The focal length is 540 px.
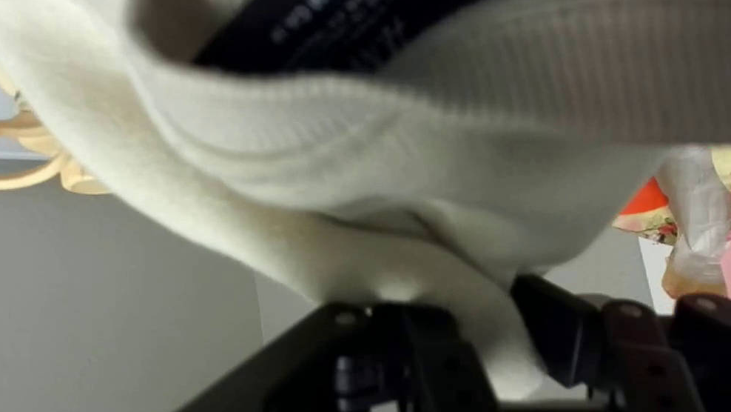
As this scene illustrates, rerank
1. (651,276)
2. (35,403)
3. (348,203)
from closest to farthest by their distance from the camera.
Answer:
1. (348,203)
2. (651,276)
3. (35,403)

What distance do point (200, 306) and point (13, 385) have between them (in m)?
0.376

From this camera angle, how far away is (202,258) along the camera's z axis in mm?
1244

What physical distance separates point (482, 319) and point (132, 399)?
113.7cm

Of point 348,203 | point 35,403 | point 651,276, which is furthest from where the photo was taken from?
point 35,403

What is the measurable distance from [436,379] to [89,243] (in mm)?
1170

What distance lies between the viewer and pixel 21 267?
102.3 centimetres

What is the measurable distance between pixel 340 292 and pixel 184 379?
115.3 centimetres

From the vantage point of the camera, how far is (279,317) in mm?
1250

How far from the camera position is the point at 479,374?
3.72 inches

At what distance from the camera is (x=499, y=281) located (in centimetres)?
13.3

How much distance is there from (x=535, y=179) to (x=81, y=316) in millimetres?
1146

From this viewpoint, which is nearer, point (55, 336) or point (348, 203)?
point (348, 203)

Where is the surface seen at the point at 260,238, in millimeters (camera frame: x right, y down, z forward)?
(-23, 7, 120)

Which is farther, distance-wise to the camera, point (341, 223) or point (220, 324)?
point (220, 324)

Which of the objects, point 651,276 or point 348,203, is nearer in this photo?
point 348,203

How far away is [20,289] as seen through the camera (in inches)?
39.89

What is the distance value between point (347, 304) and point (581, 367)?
51 mm

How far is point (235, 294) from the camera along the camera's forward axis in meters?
1.275

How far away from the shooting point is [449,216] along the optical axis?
11.8 centimetres

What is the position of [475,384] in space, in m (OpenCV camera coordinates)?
(0.019, 0.030, 0.092)

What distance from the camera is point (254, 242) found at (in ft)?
0.396

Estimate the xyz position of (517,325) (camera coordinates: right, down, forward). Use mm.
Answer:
(36, 28, 127)
